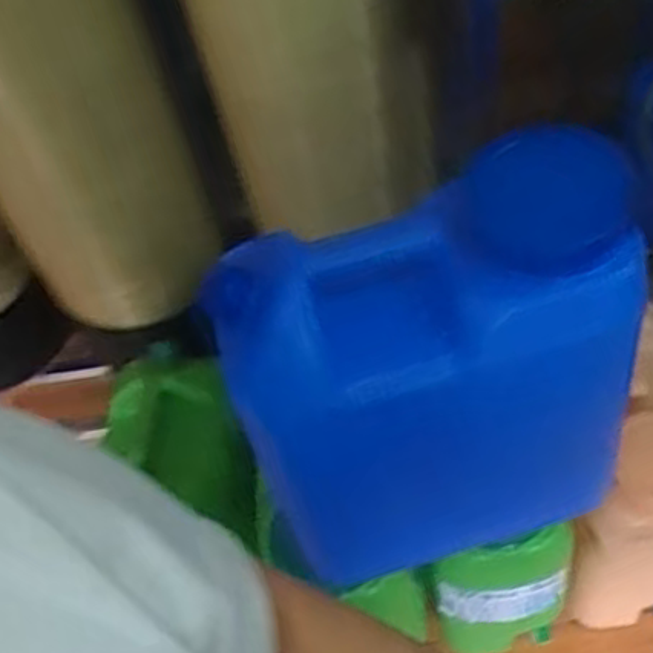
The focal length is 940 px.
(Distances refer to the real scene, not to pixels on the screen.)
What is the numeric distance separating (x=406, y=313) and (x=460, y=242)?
0.206 feet

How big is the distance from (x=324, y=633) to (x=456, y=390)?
31.6 centimetres

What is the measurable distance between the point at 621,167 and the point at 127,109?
647 mm

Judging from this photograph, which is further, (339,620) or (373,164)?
(373,164)

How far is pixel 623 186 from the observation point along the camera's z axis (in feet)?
2.091

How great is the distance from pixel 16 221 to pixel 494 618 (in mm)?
753

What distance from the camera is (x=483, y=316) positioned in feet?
2.194

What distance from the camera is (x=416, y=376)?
0.684 meters

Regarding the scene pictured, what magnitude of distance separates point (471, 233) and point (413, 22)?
504 millimetres

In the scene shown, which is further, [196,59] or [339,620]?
[196,59]

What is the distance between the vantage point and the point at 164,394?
114.7 centimetres

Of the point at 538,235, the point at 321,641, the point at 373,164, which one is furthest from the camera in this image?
the point at 373,164

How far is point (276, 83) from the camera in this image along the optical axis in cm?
110.1

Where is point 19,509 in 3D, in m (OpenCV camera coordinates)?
(-0.065, 0.040, 0.212)

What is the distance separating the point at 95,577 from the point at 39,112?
946 mm

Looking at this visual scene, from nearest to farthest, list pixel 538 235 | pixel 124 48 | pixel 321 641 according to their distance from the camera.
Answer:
pixel 321 641 → pixel 538 235 → pixel 124 48

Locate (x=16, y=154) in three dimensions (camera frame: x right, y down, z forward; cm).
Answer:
(-34.6, -19.4, 112.3)

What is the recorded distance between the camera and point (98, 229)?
1.194 m

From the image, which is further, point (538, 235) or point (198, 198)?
point (198, 198)

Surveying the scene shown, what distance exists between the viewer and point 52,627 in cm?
20.8

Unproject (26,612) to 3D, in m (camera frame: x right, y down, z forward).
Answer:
(-0.062, 0.060, 0.205)

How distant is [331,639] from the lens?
41.6 cm

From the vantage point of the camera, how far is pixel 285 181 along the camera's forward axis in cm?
118.8
